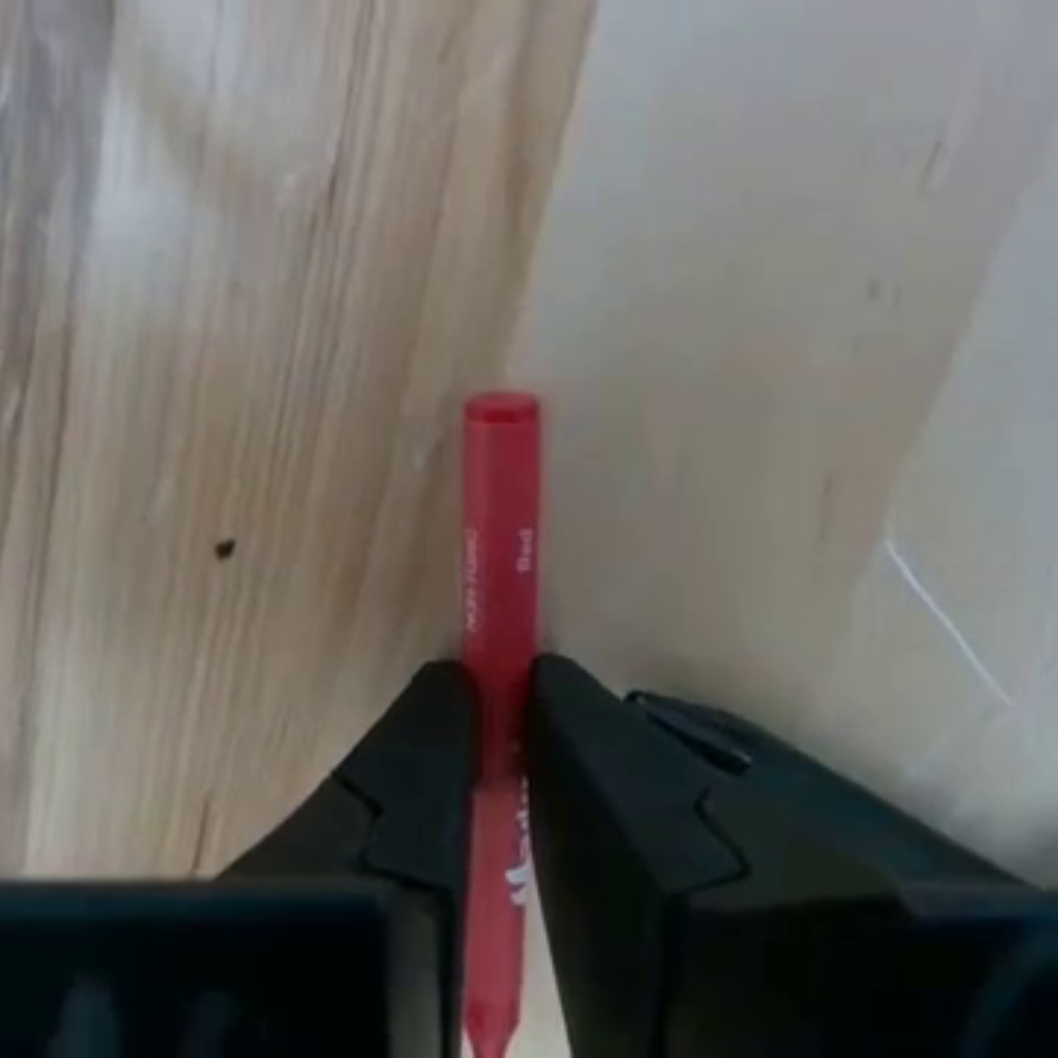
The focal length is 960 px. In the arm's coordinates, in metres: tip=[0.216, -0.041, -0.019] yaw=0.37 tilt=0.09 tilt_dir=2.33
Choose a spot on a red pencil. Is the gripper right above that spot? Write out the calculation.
Red pencil: pixel (501, 530)
Spot straight below the gripper: (506, 704)
Offset right in the image: about -0.001 m
Offset up in the image: about 0.024 m
Image right, in the arm's axes = (cos(yaw), sin(yaw)) = (cos(0.37), sin(0.37)) = (0.932, 0.362)
Image up, in the arm's axes = (-sin(yaw), cos(yaw)) = (-0.362, 0.932)
Move = offset right * image right + offset up * image up = -0.001 * (0.932, 0.362) + 0.024 * (-0.362, 0.932) = (-0.010, 0.022) m
Target = tip + move = (0.216, -0.041) + (-0.010, 0.022) = (0.206, -0.019) m
Distance to move = sqrt((-0.010)^2 + 0.022^2) = 0.024 m
Lined up (within 0.02 m)? 0.024 >= 0.02, so no
